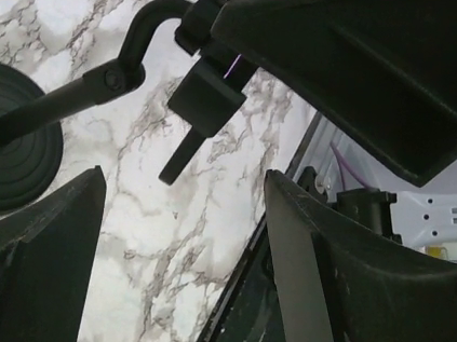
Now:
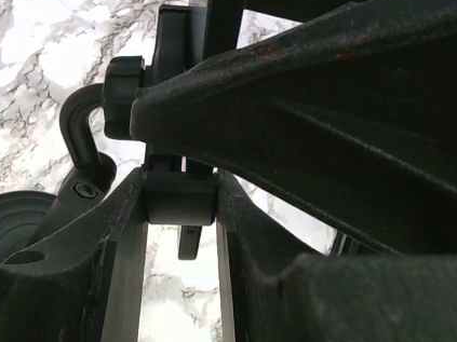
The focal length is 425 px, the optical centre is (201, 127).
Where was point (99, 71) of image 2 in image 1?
[89, 27]
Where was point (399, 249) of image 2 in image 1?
moved
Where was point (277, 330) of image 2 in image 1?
on the gripper
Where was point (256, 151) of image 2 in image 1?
moved
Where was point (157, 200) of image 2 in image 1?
moved
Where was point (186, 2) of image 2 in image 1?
out of view
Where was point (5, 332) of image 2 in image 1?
on the gripper
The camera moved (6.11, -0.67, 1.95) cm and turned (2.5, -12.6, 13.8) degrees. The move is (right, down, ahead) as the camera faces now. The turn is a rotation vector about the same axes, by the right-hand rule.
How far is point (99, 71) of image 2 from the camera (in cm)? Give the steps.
In image 1: (89, 27)
Lens distortion: small
Without the rotation = (89, 27) rotated by (-2.5, 12.6, -13.8) degrees = (167, 67)
Shift in x = 167 - 99 = 68 px
Pixels from centre = 167 - 201 = -34 px
Depth = (focal length × move right - pixels from centre × move ahead) / shift = (425 × 6.11 - (-34) × 1.95) / 68 = (2596.75 - (-66.3)) / 68 = 2663.05 / 68 = 39.2 cm
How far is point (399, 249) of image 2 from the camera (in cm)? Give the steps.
In image 1: it moved, so can't triangulate
Depth by eye ≈ 9.4 cm
